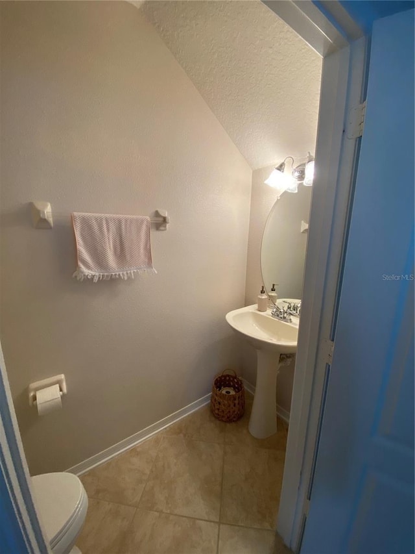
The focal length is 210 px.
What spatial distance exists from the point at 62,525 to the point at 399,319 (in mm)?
1238

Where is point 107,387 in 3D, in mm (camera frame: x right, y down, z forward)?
(-612, 677, 1283)

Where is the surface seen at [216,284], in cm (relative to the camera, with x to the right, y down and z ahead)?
(8, 6, 167)

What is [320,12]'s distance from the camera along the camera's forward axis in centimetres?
51

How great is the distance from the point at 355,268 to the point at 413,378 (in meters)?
0.28

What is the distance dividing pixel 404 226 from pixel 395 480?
619 mm

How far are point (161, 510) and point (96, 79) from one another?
7.26ft

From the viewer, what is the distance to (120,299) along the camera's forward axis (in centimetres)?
125

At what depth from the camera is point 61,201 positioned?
3.29 ft

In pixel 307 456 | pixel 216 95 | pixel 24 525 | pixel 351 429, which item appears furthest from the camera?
pixel 216 95

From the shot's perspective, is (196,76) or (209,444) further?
(209,444)

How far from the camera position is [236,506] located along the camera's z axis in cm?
113

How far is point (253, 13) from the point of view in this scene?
0.89m

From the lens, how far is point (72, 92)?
3.17 feet

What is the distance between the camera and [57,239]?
3.34ft

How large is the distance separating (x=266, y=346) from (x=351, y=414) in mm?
611

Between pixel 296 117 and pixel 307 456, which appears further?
pixel 296 117

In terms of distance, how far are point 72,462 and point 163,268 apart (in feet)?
4.17

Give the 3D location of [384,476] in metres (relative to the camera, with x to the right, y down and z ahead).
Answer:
(0.46, 0.51, 0.54)

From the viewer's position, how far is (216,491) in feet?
3.92

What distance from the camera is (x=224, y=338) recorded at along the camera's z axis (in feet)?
5.94

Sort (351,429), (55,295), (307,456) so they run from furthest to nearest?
(55,295) → (307,456) → (351,429)

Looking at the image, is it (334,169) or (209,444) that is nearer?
(334,169)
